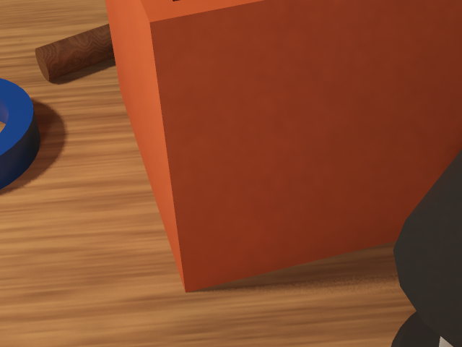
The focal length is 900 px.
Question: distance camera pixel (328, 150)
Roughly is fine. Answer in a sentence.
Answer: Pixel (328, 150) is at a depth of 45 centimeters.

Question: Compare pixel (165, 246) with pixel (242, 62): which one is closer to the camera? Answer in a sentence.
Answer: Between pixel (165, 246) and pixel (242, 62), the lens is nearest to pixel (242, 62).

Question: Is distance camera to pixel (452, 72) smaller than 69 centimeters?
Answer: Yes

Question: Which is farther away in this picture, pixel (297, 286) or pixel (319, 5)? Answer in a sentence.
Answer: Between pixel (297, 286) and pixel (319, 5), the greater distance from the camera belongs to pixel (297, 286).

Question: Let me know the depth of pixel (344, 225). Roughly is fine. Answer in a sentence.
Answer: Along the camera's viewing axis, pixel (344, 225) is 49 centimeters out.

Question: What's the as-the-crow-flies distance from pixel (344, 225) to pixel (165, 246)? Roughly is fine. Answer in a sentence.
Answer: The real-world distance between pixel (344, 225) and pixel (165, 246) is approximately 10 centimeters.

